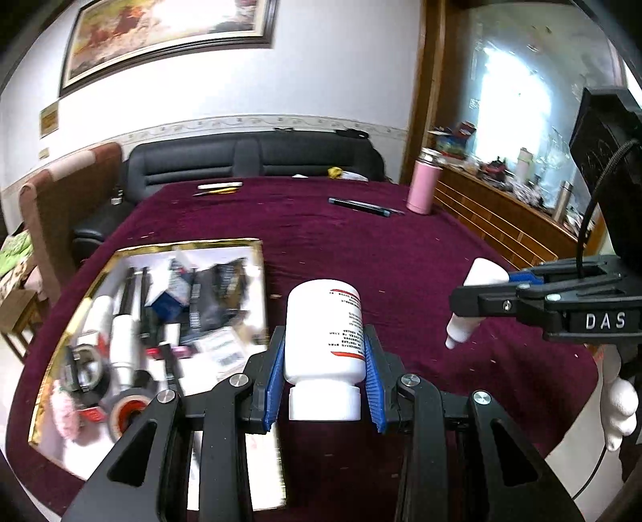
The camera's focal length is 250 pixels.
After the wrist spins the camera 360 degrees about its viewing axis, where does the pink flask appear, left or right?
right

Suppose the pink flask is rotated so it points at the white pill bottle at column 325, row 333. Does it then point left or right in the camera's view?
left

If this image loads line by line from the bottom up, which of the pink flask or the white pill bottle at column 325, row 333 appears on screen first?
the white pill bottle

